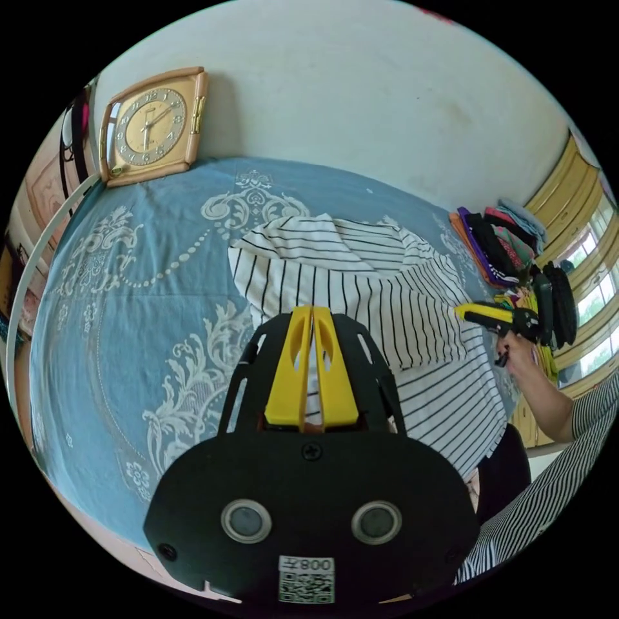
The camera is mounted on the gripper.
Operator: Is the spot at pixel x=300, y=155 farther from the camera than the spot at pixel x=453, y=282? Reply YES or NO.
Robot: YES
Operator: Which of the spot at pixel x=370, y=184 or the spot at pixel x=196, y=335 is the shorter distance from the camera?
Robot: the spot at pixel x=196, y=335
Operator: Depth of the spot at pixel x=234, y=179 from the viewer in centimeters?
Robot: 49.8 cm
Operator: What depth does the camera see the spot at pixel x=374, y=187 at in centimeters?
Robot: 72.5 cm
Operator: Camera-to-spot at pixel x=358, y=265 range in centimeters?
Robot: 44.7 cm
